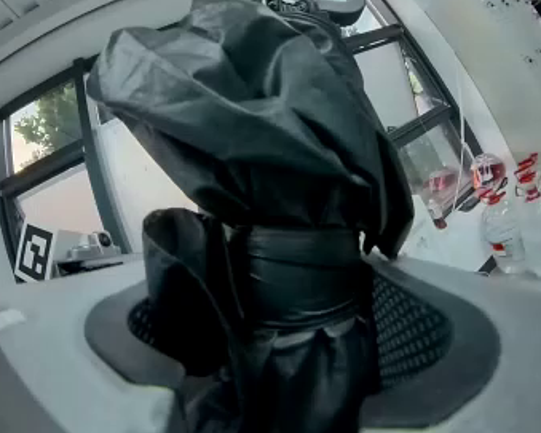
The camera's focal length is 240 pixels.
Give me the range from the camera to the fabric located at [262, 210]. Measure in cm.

Close to 9 cm.

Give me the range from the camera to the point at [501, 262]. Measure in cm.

Close to 116 cm.

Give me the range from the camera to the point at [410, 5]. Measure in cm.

Close to 122 cm.

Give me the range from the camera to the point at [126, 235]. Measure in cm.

Close to 149 cm.

